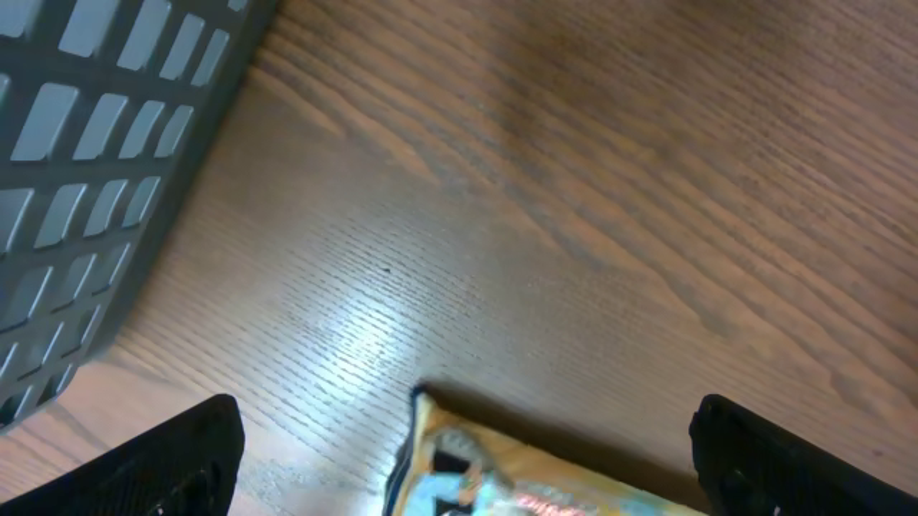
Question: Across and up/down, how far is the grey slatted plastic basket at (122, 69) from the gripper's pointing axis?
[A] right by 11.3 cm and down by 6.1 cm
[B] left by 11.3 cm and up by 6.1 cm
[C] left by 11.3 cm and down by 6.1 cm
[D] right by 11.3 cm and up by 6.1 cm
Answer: [B] left by 11.3 cm and up by 6.1 cm

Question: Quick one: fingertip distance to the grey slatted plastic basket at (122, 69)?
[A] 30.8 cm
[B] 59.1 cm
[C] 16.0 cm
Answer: [C] 16.0 cm

